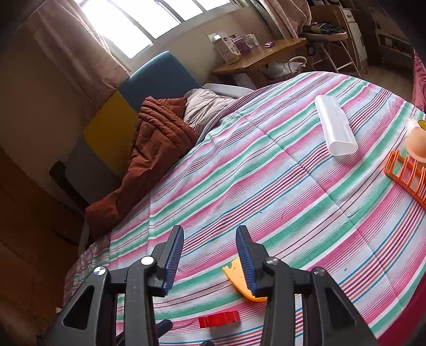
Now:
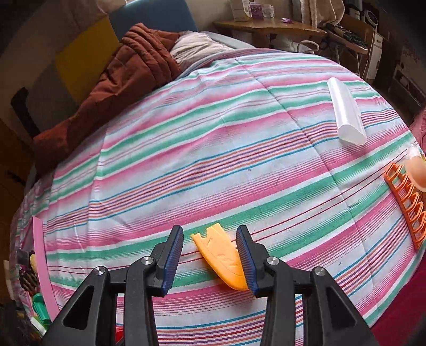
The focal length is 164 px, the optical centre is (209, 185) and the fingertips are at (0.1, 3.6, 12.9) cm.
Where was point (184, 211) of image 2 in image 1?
[218, 253]
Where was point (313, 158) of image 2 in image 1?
[310, 186]
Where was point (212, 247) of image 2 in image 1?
[235, 273]
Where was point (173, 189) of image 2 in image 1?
[209, 238]
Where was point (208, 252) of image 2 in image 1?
[233, 278]
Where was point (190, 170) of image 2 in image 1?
[218, 222]
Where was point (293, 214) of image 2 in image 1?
[297, 239]
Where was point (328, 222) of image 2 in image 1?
[329, 236]
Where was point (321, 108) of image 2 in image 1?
[314, 133]
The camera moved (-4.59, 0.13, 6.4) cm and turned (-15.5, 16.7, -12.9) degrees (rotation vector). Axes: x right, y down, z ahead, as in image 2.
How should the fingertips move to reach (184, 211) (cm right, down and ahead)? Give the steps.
Same point in image 1: (218, 253)
Lens distortion: small
Without the rotation = (218, 253) rotated by (15.5, -16.7, 12.9) degrees = (160, 202)
Shift in x = 160 − 184 = -24 px
Pixels from centre = 160 − 209 = -49 px
Depth = (focal length × move right − pixels from centre × move ahead) ÷ shift = (164 × (-4.59) − (-49) × 6.4) ÷ (-24) = (-752.76 − (-313.6)) ÷ (-24) = -439.16 ÷ (-24) = 18.3 cm
Right of the camera = (x − centre x) × depth ÷ focal length = (184 − 209) × 18.3 ÷ 164 = -2.8 cm
Down from the camera = (y − centre y) × depth ÷ focal length = (211 − 185) × 18.3 ÷ 164 = 2.9 cm
From the fingertips = (right, down, depth) − fingertips = (-2.8, 2.9, 18.3) − (0.1, 3.6, 12.9) = (-2.9, -0.7, 5.4) cm
Between the fingers? no
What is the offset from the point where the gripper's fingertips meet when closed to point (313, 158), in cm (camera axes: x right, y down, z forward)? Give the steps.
Same point in image 1: (310, 186)
Lens distortion: noticeable, but triangulation still works here
Without the rotation = (310, 186) rotated by (15.5, -16.7, 12.9) degrees = (256, 159)
Shift in x = 256 − 313 = -57 px
Pixels from centre = 256 − 209 = 47 px
Depth = (focal length × move right − pixels from centre × move ahead) ÷ shift = (164 × (-4.59) − 47 × 6.4) ÷ (-57) = (-752.76 − 300.8) ÷ (-57) = -1053.56 ÷ (-57) = 18.5 cm
Right of the camera ≈ 13.9 cm
Down from the camera ≈ -3.6 cm
From the fingertips = (right, down, depth) − fingertips = (13.9, -3.6, 18.5) − (0.1, 3.6, 12.9) = (13.8, -7.2, 5.6) cm
Between the fingers? no
